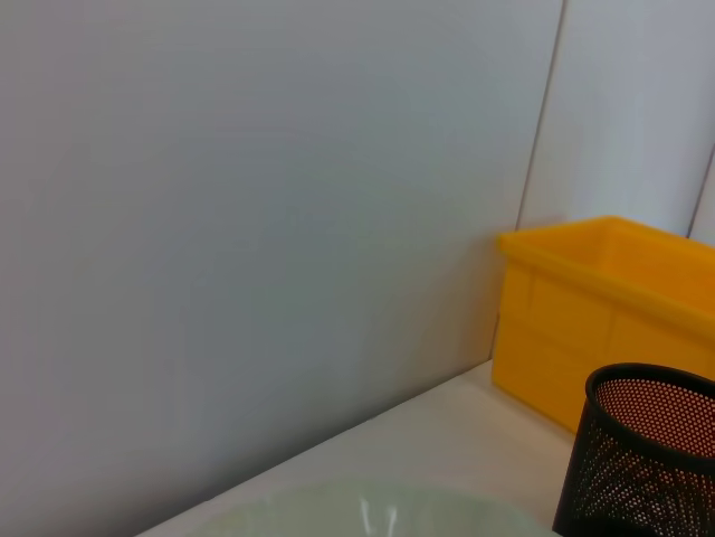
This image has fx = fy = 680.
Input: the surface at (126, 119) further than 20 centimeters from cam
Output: yes
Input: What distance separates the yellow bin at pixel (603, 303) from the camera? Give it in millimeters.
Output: The yellow bin at pixel (603, 303) sits about 420 millimeters away.
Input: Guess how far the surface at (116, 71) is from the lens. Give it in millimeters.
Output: Around 271 millimeters.
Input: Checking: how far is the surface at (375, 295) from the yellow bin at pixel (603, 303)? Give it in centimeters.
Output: The distance is about 14.0 centimeters.
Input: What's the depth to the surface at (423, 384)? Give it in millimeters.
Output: About 506 millimeters.
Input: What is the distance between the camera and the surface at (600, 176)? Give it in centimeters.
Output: Close to 58.9 centimeters.
